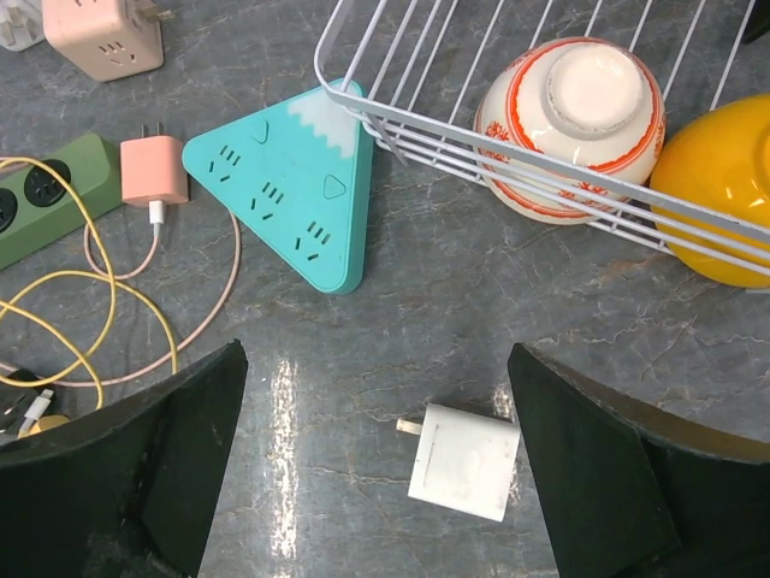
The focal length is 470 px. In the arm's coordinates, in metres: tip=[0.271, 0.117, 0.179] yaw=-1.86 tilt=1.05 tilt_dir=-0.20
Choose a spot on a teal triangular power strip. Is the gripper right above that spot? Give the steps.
Teal triangular power strip: pixel (286, 167)
Where the gripper would land: (417, 366)
Gap right in the picture ≈ -0.078 m
Gap up in the picture ≈ 0.126 m
Picture right, in the arm's axes = (cos(yaw), sin(yaw)) = (cos(-1.86), sin(-1.86)) = (-0.285, -0.958)
Picture up, in the arm's axes = (-sin(yaw), cos(yaw)) = (0.958, -0.285)
Move = gap right * picture right + gap up * picture up = -0.078 * (-0.285, -0.958) + 0.126 * (0.958, -0.285) = (0.143, 0.039) m
New position = tip + move = (0.271, 0.117) + (0.143, 0.039) = (0.414, 0.156) m
Distance to move = sqrt(0.143^2 + 0.039^2) = 0.148 m
Lined up (within 0.02 m)? 0.148 >= 0.02, so no
